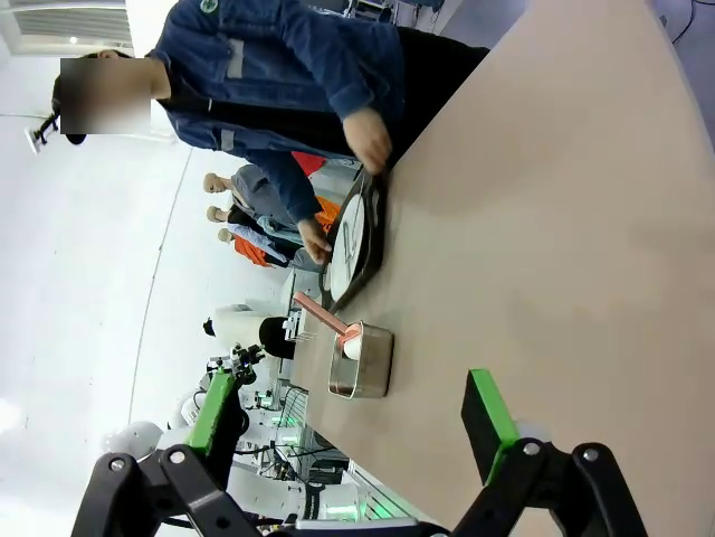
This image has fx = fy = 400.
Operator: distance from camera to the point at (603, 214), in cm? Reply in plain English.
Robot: Looking through the camera, the point at (603, 214) is about 26.5 cm away.
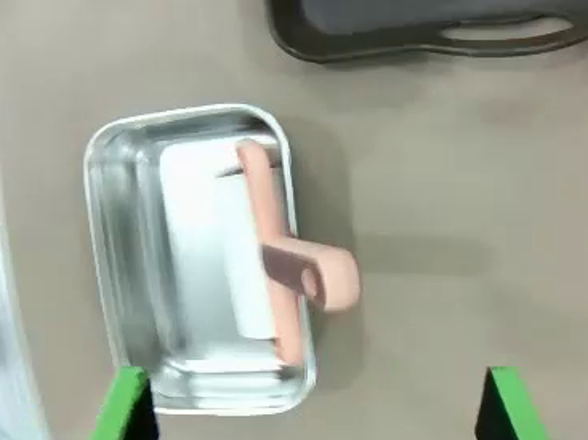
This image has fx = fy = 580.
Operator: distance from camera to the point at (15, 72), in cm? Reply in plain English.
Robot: Looking through the camera, the point at (15, 72) is about 40.1 cm away.
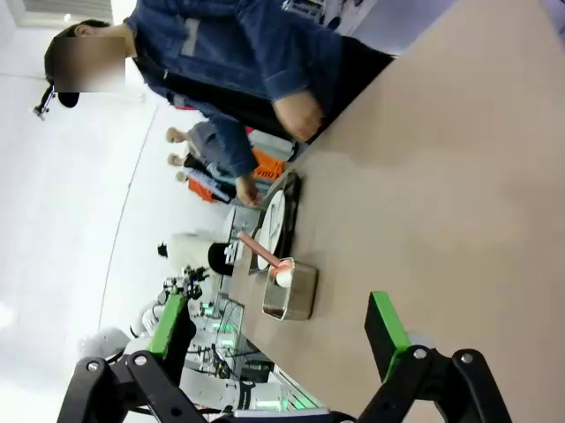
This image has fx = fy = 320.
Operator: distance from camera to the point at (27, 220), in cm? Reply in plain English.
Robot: Looking through the camera, the point at (27, 220) is about 357.4 cm away.
